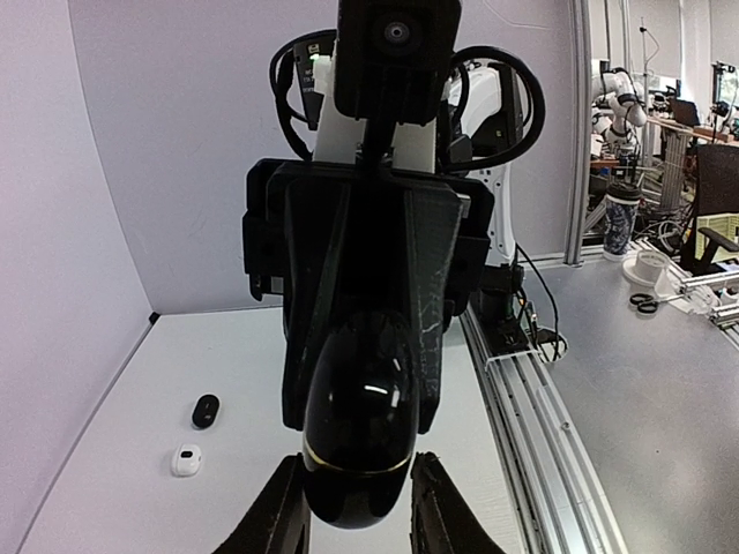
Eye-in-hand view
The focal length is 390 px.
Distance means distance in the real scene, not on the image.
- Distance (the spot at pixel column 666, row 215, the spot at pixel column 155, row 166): 3.24 m.
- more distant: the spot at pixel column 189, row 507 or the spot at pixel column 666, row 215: The spot at pixel column 666, row 215.
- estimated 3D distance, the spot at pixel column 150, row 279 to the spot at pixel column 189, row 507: 0.61 m.
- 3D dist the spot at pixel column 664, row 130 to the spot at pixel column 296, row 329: 3.49 m.
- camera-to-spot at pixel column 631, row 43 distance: 2.35 m.
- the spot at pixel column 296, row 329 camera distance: 0.09 m.
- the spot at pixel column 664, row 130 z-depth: 2.33 m.
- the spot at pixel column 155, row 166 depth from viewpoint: 0.75 m.
